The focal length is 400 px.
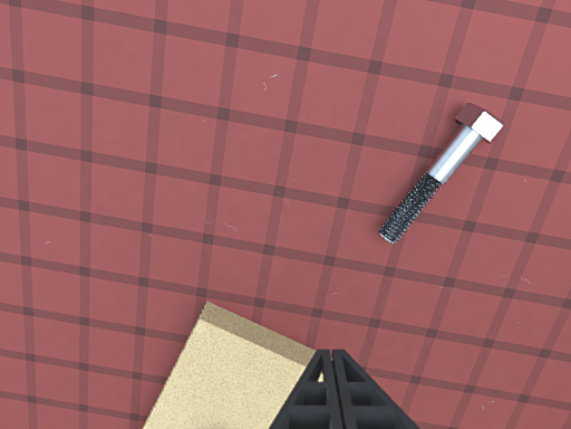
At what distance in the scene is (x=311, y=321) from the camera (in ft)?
1.038

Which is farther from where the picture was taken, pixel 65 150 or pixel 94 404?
pixel 94 404

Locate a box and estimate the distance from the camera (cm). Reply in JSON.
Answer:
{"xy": [229, 375], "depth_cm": 30.5}

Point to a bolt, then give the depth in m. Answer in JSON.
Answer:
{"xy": [443, 168], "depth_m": 0.253}

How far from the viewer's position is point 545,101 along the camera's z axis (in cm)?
25.6

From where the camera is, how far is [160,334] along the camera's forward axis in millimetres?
327

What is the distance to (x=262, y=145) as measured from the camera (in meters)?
0.273

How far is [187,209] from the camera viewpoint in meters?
0.290

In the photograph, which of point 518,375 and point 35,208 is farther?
point 518,375

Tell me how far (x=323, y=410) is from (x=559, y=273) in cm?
27.3

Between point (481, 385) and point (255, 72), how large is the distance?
0.300 metres

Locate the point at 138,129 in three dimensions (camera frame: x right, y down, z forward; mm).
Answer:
(-99, -58, 273)

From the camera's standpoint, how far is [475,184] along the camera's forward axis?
27.5 centimetres

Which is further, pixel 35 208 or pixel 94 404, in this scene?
pixel 94 404

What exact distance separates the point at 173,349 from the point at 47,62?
228 mm

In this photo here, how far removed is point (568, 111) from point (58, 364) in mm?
427

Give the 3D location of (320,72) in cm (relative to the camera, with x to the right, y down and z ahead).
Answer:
(2.2, -9.0, 25.6)

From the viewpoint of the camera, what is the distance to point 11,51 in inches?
10.25

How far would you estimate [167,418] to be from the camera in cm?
32.2
